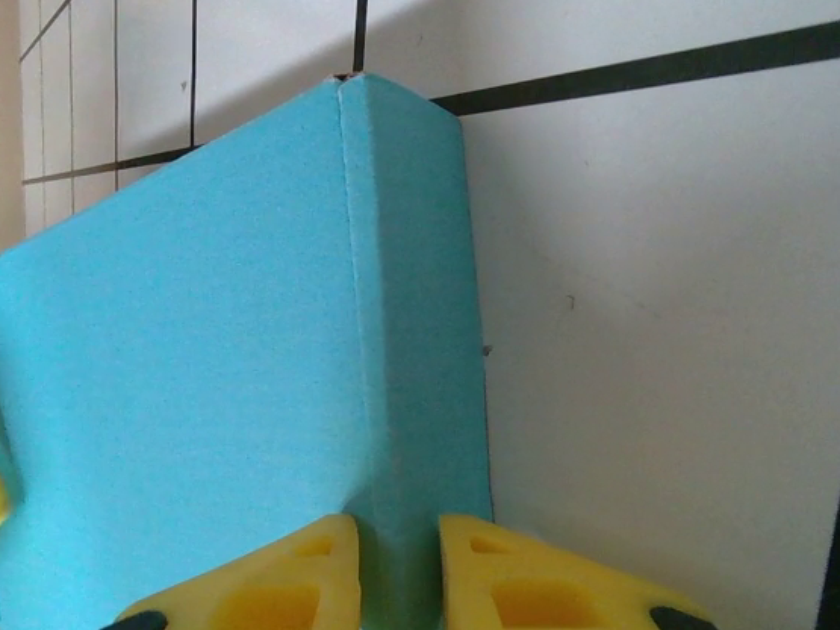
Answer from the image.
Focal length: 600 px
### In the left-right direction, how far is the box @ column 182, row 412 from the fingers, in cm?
4.5 cm left

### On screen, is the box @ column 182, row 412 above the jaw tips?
yes

